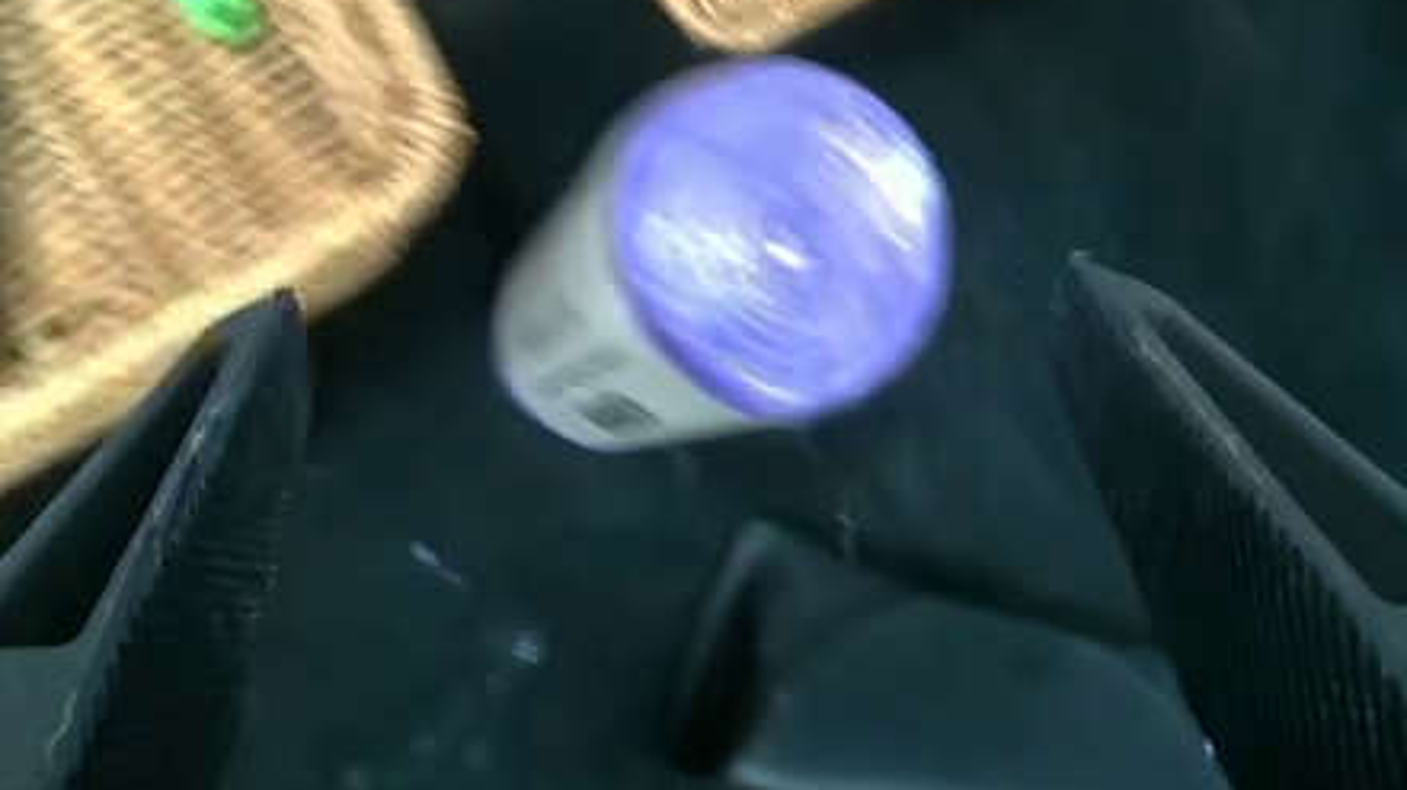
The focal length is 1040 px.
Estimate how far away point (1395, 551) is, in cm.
8.2
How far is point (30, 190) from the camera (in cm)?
24.6
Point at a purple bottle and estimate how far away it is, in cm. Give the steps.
Pixel: (724, 295)
Edges: (690, 70), (745, 427)
Apparent size = √((745 - 690)² + (427 - 70)²) = 361 px
Physical size ≈ 6.4 cm
Distance = focal length · physical size / apparent size = 1040 · 6.4 / 361 = 18.4 cm
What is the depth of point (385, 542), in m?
0.262
